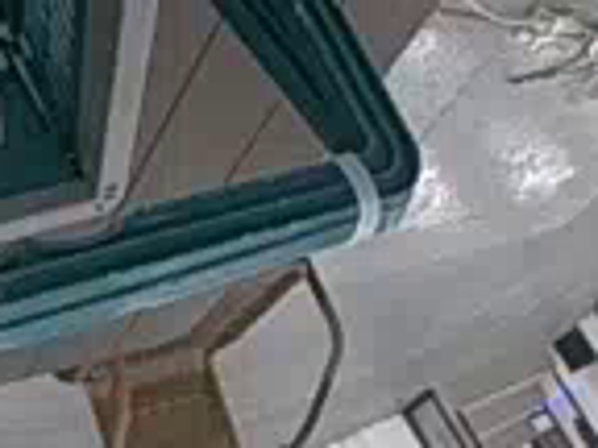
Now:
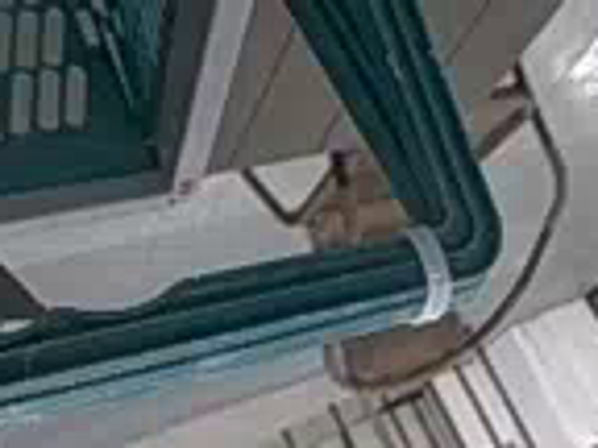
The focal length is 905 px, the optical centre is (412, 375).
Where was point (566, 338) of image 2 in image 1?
out of view
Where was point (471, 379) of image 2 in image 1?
out of view
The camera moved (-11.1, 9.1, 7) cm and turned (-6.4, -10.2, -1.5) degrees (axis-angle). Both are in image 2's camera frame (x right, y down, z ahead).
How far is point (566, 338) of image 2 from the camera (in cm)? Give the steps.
Match in image 1: out of view, so can't triangulate
Estimated depth ≈ 565.9 cm
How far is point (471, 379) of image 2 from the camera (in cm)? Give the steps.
Match in image 1: out of view, so can't triangulate
Estimated depth ≈ 527.5 cm
